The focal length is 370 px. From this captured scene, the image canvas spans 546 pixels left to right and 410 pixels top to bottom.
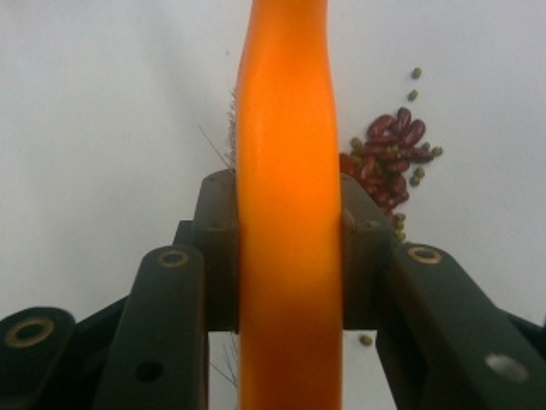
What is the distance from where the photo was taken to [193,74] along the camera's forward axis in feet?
0.654

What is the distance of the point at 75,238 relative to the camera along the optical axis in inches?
7.18

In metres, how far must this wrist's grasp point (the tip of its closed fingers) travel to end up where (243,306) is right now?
0.040

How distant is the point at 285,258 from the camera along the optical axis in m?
0.072

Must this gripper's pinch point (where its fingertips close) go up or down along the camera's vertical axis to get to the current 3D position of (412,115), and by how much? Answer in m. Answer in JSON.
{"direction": "up", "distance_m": 0.052}

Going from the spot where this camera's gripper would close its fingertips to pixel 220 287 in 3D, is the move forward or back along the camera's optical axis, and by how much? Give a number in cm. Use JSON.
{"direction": "back", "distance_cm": 3.7}

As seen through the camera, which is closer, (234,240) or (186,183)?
(234,240)

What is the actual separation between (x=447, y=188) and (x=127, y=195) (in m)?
0.160

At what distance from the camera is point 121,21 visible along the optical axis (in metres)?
0.206

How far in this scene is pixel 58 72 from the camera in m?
0.200

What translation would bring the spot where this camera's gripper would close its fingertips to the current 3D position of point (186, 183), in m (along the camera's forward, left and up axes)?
(0.075, 0.046, 0.017)

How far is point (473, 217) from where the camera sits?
18.4 cm

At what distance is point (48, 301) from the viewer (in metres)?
0.176

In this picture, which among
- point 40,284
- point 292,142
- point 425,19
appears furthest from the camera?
point 425,19

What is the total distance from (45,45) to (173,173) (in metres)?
0.110

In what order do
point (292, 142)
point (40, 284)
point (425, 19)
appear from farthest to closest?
point (425, 19)
point (40, 284)
point (292, 142)

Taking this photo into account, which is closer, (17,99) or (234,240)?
(234,240)

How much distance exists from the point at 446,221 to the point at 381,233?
123mm

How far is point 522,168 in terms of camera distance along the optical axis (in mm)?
189

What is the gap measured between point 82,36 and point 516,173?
0.242 m

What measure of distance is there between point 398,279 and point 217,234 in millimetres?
35

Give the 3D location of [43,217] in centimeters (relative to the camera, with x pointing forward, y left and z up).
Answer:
(18.4, 11.9, -0.7)

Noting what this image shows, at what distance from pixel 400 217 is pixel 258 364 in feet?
0.420

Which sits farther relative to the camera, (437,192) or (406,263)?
(437,192)

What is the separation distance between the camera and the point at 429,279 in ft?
0.219

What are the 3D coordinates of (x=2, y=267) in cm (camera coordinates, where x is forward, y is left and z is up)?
(17.9, 13.8, -3.2)

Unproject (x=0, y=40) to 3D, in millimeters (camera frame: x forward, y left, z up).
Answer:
(204, 158, 96)
